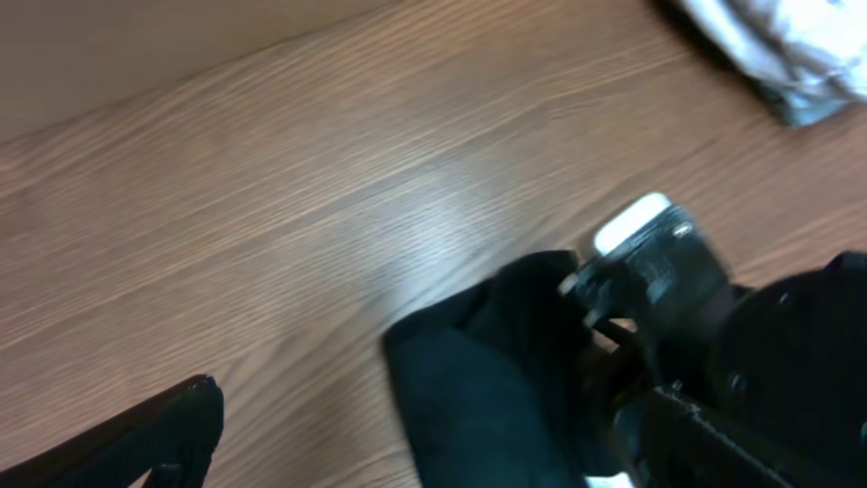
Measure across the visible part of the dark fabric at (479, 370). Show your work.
Actual span ≈ 15.0 cm
Endpoints: (390, 370), (575, 370)
Span in pixels = 575 − 390 = 185 px
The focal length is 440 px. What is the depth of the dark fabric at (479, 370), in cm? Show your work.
Distance from the camera = focal length × actual span ÷ span in pixels = 440 × 15.0 ÷ 185 = 35.7 cm
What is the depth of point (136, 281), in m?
0.370
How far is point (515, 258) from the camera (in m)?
0.406
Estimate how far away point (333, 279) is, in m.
0.386
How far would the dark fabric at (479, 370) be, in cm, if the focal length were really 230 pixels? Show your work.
Distance from the camera = focal length × actual span ÷ span in pixels = 230 × 15.0 ÷ 185 = 18.6 cm
